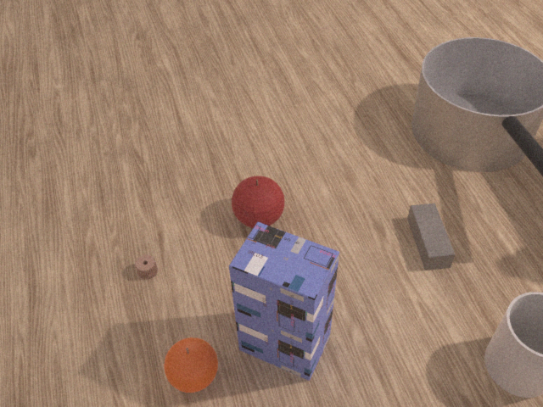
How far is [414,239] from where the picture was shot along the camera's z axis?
2.694 ft

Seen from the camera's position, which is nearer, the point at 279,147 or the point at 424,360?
the point at 424,360

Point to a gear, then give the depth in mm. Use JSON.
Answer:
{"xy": [146, 267], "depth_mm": 775}

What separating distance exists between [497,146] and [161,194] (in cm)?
50.7

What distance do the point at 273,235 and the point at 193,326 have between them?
204 mm

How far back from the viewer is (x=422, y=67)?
899 mm

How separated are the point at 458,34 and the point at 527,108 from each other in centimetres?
27.6

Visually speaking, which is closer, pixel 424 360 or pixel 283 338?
pixel 283 338

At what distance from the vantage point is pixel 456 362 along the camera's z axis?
69.8 cm

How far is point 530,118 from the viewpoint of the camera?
835 millimetres

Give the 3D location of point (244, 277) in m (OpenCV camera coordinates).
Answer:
(-0.027, 0.074, 0.586)

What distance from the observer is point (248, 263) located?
58.5cm

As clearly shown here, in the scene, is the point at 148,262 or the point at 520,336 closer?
the point at 520,336

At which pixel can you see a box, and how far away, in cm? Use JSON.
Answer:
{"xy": [283, 298], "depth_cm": 58.1}

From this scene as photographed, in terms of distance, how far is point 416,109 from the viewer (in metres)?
0.942

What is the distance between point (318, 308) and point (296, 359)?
4.15 inches

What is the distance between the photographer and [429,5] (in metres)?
1.237

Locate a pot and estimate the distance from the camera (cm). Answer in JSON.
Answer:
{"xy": [489, 91], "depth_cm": 101.1}

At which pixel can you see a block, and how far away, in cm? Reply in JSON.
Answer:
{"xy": [430, 236], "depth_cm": 78.6}

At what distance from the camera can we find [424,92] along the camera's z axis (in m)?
0.888

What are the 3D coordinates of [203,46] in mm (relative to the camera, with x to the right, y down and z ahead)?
(-132, -305, 1147)
